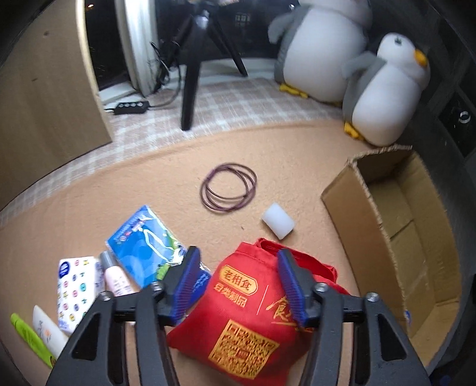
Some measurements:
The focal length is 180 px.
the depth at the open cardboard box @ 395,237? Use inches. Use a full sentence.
The camera is separated from the open cardboard box @ 395,237 by 6.7 in.
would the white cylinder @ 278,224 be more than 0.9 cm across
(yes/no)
yes
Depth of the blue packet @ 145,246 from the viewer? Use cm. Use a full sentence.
The blue packet @ 145,246 appears at a camera distance of 14.4 cm.
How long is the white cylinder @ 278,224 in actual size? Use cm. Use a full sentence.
The longest visible dimension of the white cylinder @ 278,224 is 3.0 cm.
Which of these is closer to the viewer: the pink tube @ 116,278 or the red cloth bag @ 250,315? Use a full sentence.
The pink tube @ 116,278 and the red cloth bag @ 250,315 differ in depth, and the closer of them is the red cloth bag.
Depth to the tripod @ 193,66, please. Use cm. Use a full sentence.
The camera sees the tripod @ 193,66 at a depth of 17.3 cm.
